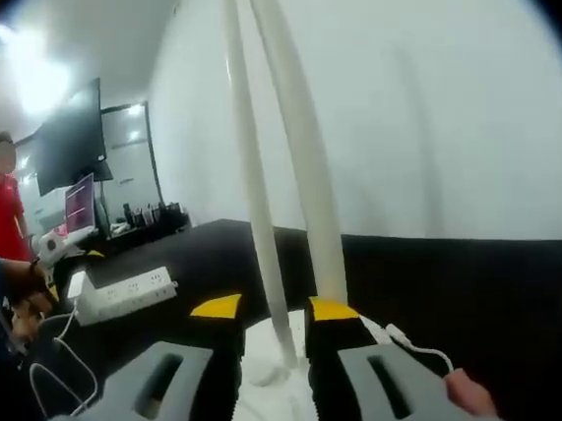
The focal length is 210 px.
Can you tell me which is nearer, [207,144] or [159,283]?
[159,283]

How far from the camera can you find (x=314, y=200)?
0.330 ft

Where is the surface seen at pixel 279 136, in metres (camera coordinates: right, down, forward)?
(-0.004, -0.183, 0.494)

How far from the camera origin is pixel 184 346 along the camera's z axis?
57 mm

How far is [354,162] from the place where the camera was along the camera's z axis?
1.187ft

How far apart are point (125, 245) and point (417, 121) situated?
5.371ft

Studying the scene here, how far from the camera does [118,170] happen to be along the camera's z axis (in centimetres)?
205.8

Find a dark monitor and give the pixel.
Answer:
(72, 152)

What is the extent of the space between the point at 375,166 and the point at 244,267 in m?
0.294

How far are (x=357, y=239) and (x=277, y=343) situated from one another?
27.7cm

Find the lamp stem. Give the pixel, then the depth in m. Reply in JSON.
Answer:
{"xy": [259, 221], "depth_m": 0.102}

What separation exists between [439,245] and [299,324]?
246 millimetres

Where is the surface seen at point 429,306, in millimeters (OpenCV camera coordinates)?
(148, 97, 153)

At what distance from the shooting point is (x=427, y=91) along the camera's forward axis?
215 millimetres

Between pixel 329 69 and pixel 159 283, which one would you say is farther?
pixel 329 69

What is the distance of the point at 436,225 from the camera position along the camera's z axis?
0.270m

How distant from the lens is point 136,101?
1994 mm

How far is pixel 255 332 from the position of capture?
0.565 ft

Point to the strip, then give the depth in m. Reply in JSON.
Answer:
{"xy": [126, 295], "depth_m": 0.242}

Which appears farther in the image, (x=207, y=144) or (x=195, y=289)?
(x=207, y=144)
